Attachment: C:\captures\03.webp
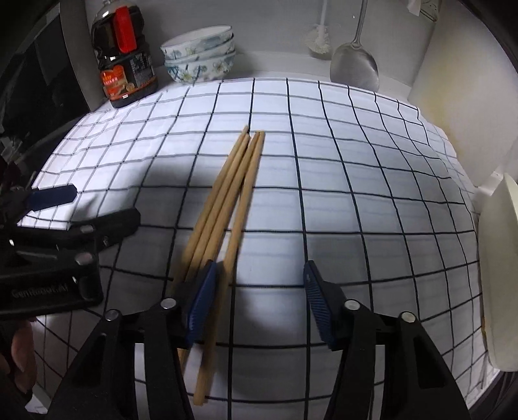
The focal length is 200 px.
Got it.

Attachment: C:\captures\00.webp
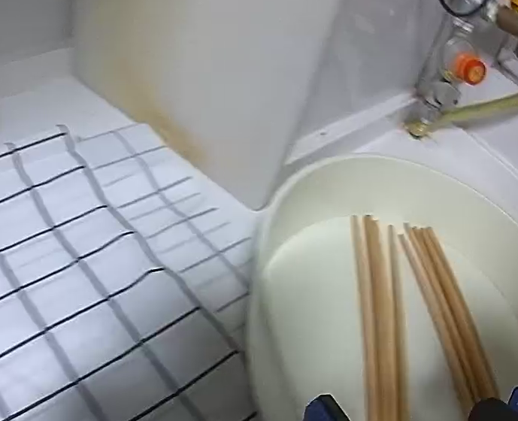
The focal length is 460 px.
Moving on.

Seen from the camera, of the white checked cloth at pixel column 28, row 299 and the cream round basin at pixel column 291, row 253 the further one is the cream round basin.
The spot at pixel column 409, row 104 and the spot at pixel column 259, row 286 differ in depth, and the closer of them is the spot at pixel column 259, row 286.
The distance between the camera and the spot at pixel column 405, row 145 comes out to 55.9 cm.
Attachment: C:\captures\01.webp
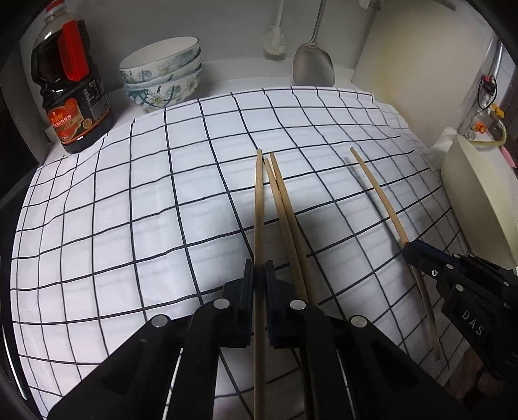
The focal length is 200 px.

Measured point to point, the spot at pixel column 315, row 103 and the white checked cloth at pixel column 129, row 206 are 29.0 cm apart.
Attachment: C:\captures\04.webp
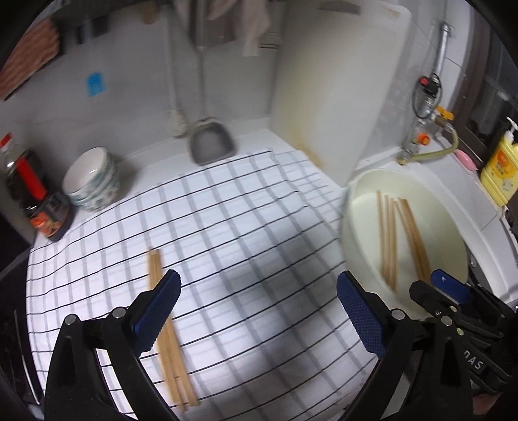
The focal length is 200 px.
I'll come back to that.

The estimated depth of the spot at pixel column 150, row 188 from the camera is 33.0 cm.
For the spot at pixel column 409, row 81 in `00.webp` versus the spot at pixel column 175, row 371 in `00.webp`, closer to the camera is the spot at pixel column 175, row 371 in `00.webp`.
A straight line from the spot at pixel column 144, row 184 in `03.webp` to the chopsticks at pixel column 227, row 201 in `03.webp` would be 8.4 cm long.
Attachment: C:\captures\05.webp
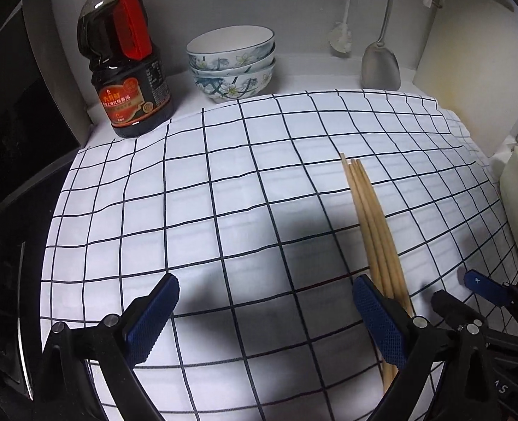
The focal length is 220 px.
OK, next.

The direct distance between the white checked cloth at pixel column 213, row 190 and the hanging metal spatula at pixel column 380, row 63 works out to 33.9 cm.
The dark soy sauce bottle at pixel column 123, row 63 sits 17.2 cm from the camera.
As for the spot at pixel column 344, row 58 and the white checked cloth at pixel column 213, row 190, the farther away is the spot at pixel column 344, row 58.
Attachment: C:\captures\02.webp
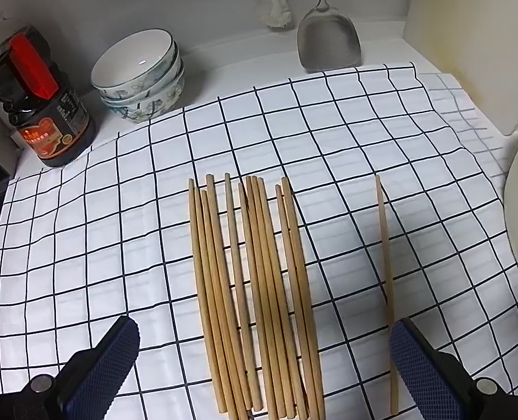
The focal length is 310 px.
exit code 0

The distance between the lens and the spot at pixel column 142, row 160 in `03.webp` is 17.7 cm.
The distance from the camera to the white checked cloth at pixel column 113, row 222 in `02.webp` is 32.3 cm.
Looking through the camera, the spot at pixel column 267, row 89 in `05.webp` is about 30.8 cm away.
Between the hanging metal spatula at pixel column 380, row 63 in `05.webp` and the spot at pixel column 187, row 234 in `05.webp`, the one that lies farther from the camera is the hanging metal spatula at pixel column 380, row 63 in `05.webp`.
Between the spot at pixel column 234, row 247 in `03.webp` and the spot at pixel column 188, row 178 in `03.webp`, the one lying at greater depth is the spot at pixel column 188, row 178 in `03.webp`.
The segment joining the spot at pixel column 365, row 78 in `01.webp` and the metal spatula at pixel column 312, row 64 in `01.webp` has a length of 22.5 cm.
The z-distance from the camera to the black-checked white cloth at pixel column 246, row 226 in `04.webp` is 32.0 cm.
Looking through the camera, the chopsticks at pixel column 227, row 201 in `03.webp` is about 15.0 cm away.
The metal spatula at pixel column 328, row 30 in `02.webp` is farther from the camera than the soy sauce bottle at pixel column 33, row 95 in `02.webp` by 6.6 cm.
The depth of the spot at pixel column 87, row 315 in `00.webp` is 27.1 cm.
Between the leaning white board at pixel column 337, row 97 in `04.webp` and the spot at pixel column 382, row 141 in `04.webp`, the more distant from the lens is the spot at pixel column 382, row 141 in `04.webp`.
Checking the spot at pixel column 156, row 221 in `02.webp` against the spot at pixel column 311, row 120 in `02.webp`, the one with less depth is the spot at pixel column 156, row 221 in `02.webp`.
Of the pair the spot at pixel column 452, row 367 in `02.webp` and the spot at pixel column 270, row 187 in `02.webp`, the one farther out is the spot at pixel column 270, row 187 in `02.webp`.
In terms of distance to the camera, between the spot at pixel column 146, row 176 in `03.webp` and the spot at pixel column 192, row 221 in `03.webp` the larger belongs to the spot at pixel column 146, row 176 in `03.webp`.
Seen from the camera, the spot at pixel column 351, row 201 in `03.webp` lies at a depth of 15.5 cm.
